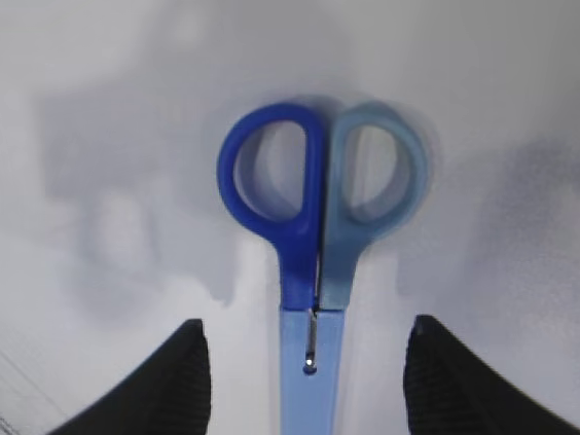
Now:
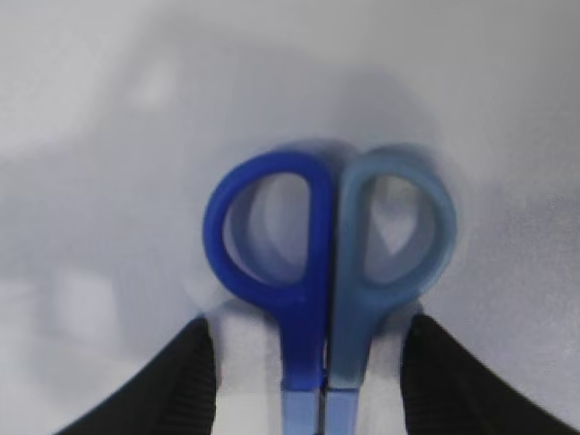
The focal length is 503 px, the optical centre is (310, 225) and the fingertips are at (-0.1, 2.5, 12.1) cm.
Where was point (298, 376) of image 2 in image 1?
[294, 298]
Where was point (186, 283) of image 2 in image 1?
[202, 218]
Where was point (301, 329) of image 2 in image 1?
[297, 257]
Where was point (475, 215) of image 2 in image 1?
[444, 164]
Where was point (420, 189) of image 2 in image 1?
[398, 140]
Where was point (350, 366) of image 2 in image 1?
[338, 290]
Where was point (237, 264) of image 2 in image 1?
[245, 202]
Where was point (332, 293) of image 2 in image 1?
[324, 227]
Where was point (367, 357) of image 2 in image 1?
[352, 283]
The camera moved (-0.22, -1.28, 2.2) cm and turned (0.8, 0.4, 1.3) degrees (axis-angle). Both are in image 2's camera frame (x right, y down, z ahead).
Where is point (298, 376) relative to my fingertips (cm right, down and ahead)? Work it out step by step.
In image 1: (294, 298)
Lens distortion: small
Corrected for the turn = (294, 298) rotated by (-0.8, -0.4, -1.3) degrees = (292, 306)
Parallax in y = 306 - 376 = -70 px
Pixels from centre = 306 - 225 = 81 px
Depth = (focal length * move down - pixels from centre * move ahead) / parallax = (503 * (-1.28) - 81 * 2.2) / (-70) = (-643.84 - 178.2) / (-70) = -822.04 / (-70) = 11.7 cm
Right of the camera = (x - centre x) * depth / focal length = (298 - 310) * 11.7 / 503 = -0.3 cm
Down from the camera = (y - centre y) * depth / focal length = (376 - 225) * 11.7 / 503 = 3.5 cm
From the fingertips = (right, down, depth) - fingertips = (-0.3, 3.5, 11.7) - (-0.1, 2.5, 12.1) = (-0.2, 1.0, -0.4) cm
Between the fingers? yes
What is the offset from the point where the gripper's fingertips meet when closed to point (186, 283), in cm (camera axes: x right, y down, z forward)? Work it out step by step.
In image 1: (202, 218)
Lens distortion: small
Corrected for the turn = (202, 218) rotated by (-0.8, -0.4, -1.3) degrees = (198, 228)
Parallax in y = 228 - 283 = -55 px
Pixels from centre = 228 - 225 = 3 px
Depth = (focal length * move down - pixels from centre * move ahead) / parallax = (503 * (-1.28) - 3 * 2.2) / (-55) = (-643.84 - 6.6) / (-55) = -650.44 / (-55) = 11.8 cm
Right of the camera = (x - centre x) * depth / focal length = (186 - 310) * 11.8 / 503 = -2.9 cm
Down from the camera = (y - centre y) * depth / focal length = (283 - 225) * 11.8 / 503 = 1.4 cm
From the fingertips = (right, down, depth) - fingertips = (-2.9, 1.4, 11.8) - (-0.1, 2.5, 12.1) = (-2.8, -1.1, -0.3) cm
Between the fingers? maybe
